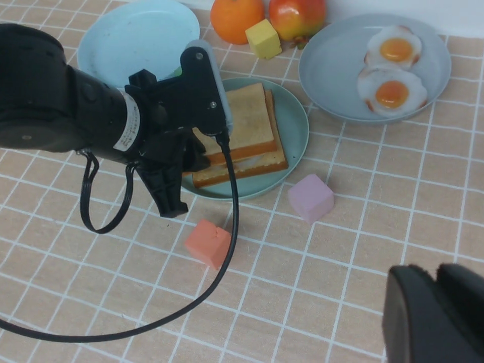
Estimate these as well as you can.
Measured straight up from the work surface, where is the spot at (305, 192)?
It's 3.4 cm up.
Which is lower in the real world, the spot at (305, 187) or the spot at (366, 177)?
The spot at (366, 177) is lower.
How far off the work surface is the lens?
It's 45.8 cm up.
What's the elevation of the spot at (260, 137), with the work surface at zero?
Its height is 4.9 cm.
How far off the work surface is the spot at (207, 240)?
Its height is 3.5 cm.
